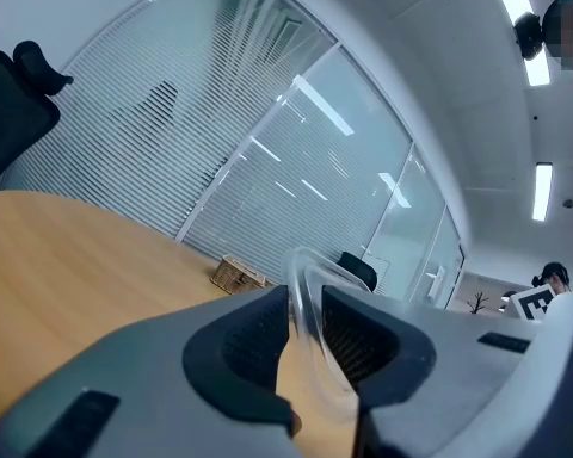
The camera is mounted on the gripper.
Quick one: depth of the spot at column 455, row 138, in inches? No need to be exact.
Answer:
The spot at column 455, row 138 sits about 67 inches away.
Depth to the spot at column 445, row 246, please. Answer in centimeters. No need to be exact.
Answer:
Somewhere near 209 centimeters.
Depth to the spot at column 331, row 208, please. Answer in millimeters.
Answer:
About 1147 millimeters from the camera.
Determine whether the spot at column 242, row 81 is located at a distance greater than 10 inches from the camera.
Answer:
yes
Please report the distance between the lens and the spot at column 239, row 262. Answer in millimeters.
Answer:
Close to 767 millimeters.
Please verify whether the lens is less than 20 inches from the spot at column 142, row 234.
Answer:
no
